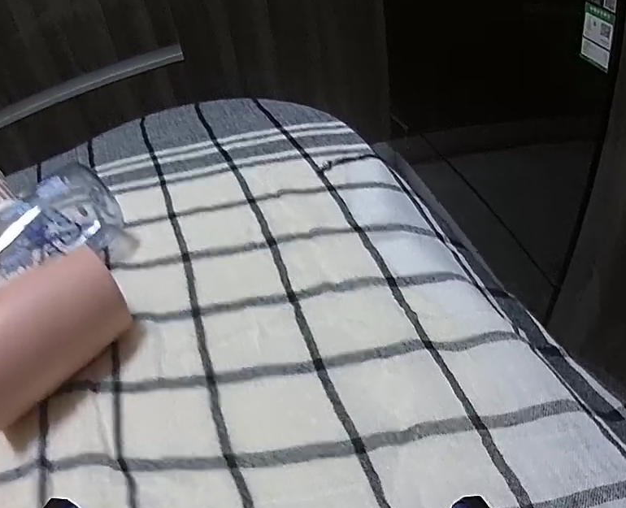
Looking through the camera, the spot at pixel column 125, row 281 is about 333 mm away.
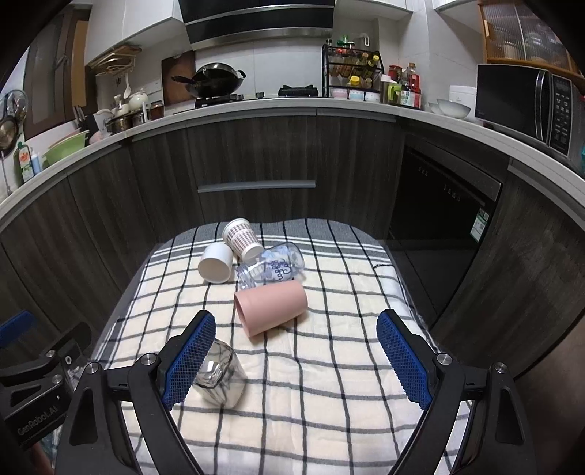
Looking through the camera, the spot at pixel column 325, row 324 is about 368 mm away.
